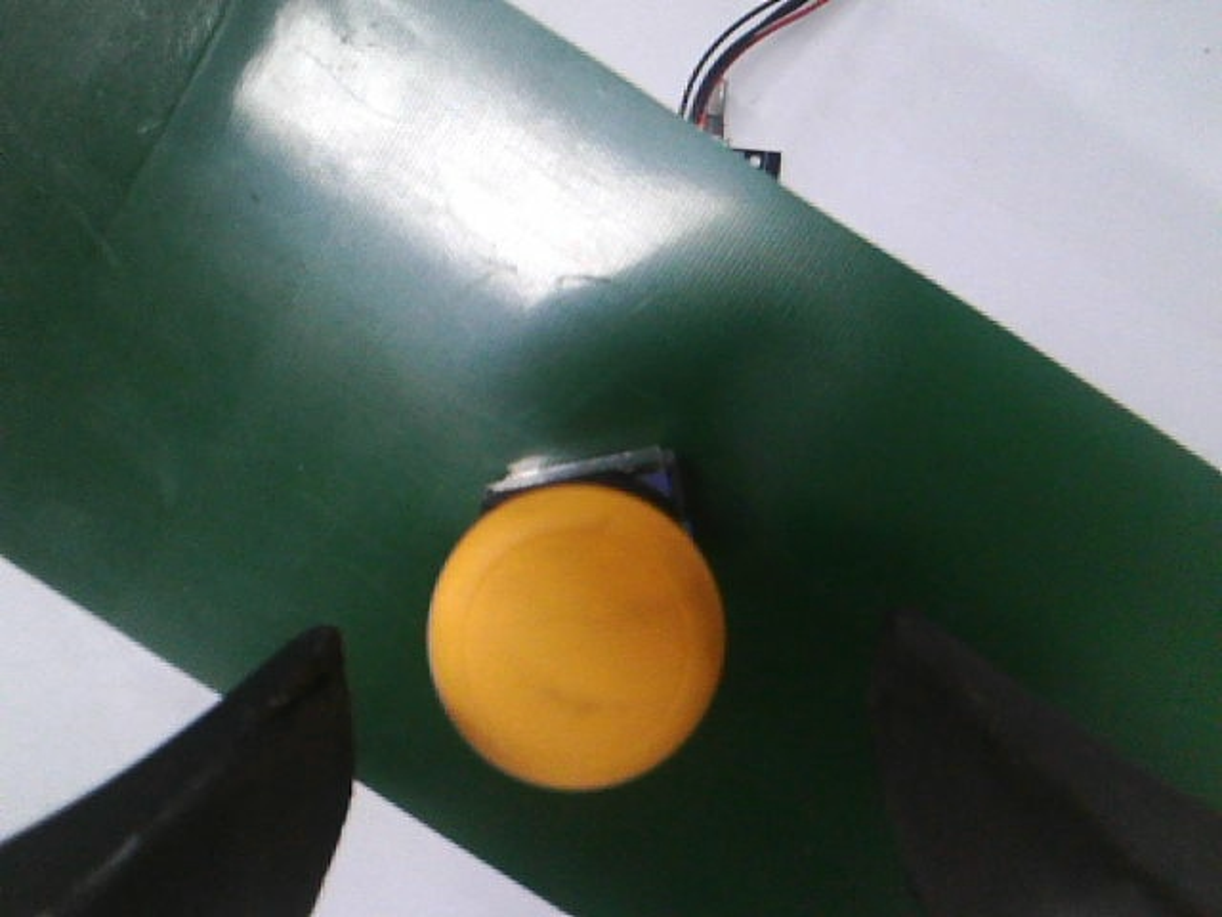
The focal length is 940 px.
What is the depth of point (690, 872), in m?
0.197
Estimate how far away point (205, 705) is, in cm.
26.8
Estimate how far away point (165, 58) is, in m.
0.185
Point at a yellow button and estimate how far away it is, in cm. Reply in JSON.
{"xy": [575, 619], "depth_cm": 12.4}
